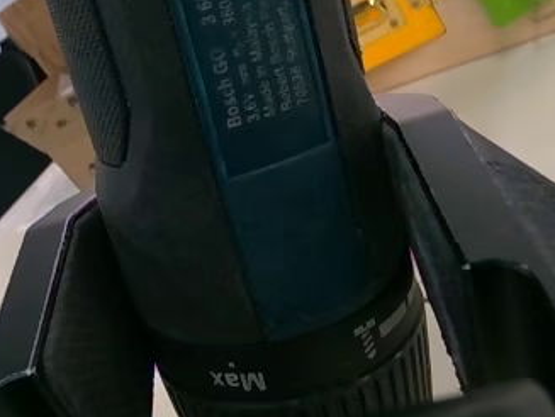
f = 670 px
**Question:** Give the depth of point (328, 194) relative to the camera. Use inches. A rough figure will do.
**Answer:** around 3 in

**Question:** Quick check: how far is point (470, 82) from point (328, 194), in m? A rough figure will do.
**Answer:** around 0.35 m

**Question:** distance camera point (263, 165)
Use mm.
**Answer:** around 70 mm

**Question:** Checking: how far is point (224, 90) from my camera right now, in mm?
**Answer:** around 65 mm

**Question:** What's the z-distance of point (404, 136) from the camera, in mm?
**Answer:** around 77 mm

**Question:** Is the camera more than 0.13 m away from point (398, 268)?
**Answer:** nope

